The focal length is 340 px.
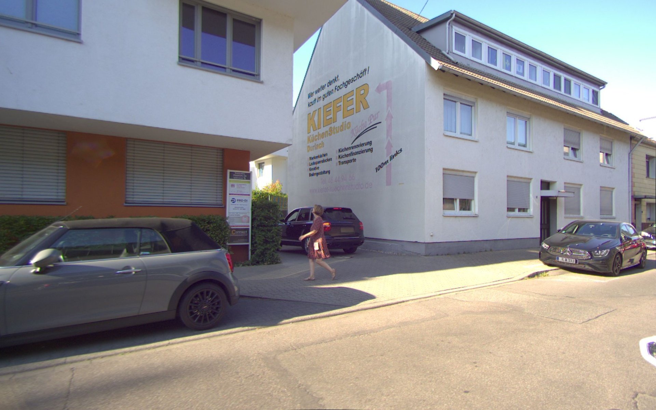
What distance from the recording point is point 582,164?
57.6 feet

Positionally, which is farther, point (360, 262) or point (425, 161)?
point (425, 161)

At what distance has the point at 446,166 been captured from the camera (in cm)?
1221

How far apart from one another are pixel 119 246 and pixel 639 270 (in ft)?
40.4

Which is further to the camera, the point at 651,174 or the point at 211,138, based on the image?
the point at 651,174

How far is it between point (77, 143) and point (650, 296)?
11993 millimetres

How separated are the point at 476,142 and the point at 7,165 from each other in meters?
13.8

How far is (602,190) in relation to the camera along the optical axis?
19.1 meters

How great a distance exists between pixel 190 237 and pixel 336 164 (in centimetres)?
1198

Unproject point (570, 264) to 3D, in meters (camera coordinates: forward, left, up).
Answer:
(9.91, -7.06, -1.63)

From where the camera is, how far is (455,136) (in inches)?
484

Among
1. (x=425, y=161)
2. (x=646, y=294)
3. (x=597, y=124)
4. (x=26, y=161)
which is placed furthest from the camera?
(x=597, y=124)

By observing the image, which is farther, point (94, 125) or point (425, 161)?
point (425, 161)

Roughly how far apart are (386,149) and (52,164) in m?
10.1

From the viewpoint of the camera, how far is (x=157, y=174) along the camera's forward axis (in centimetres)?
857

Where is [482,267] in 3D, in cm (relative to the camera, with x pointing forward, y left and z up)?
(920, -415, -157)

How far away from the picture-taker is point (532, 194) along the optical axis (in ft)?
49.2

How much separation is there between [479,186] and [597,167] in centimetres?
1050

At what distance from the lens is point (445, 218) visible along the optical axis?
39.4ft

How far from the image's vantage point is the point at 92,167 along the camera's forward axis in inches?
305

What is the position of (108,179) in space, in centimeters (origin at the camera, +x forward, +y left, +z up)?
(795, 525, 64)

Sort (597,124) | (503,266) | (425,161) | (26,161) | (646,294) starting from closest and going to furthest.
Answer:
(646,294)
(26,161)
(503,266)
(425,161)
(597,124)

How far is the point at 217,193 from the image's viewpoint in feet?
30.6
